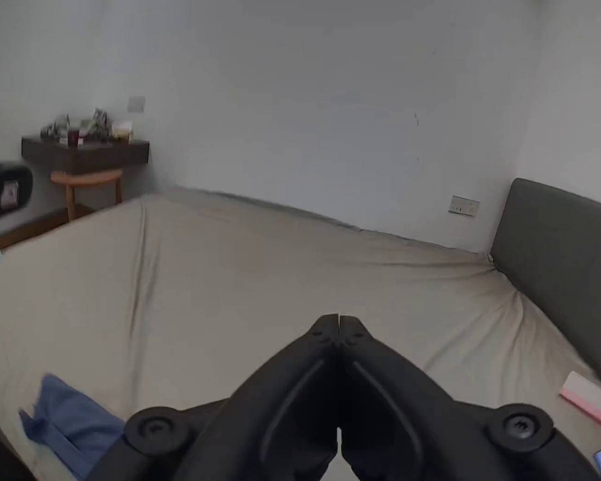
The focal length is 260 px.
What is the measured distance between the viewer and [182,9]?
117.7 centimetres

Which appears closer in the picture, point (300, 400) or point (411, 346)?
point (300, 400)

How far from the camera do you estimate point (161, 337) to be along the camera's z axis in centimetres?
53.4

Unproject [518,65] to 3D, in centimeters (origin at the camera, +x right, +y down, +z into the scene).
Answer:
(121.2, -96.9, 90.4)

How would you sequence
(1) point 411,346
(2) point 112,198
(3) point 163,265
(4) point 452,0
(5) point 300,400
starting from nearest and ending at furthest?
(5) point 300,400, (1) point 411,346, (3) point 163,265, (4) point 452,0, (2) point 112,198

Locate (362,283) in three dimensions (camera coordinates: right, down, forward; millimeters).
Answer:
(212, 152, 900)

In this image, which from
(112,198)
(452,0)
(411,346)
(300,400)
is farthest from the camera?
(112,198)

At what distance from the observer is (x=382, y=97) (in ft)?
3.861

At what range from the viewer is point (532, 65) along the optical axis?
0.873 m

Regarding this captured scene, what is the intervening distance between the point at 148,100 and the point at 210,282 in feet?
4.779

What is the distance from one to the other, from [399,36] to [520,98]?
79.2 centimetres

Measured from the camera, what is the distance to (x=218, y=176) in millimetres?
1527

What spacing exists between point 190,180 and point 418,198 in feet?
4.509

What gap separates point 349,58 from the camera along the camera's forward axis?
1136mm

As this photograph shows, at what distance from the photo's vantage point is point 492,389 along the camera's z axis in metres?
0.467

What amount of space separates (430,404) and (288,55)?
1.538 metres

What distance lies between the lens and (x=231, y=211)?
134.9 centimetres

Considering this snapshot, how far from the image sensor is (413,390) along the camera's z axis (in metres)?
0.064

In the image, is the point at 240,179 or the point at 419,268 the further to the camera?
the point at 240,179

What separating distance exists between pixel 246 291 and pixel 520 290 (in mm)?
1189

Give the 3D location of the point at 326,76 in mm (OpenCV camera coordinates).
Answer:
(114, -852, 1197)

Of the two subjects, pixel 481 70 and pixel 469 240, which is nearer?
pixel 481 70

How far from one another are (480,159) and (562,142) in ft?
1.562
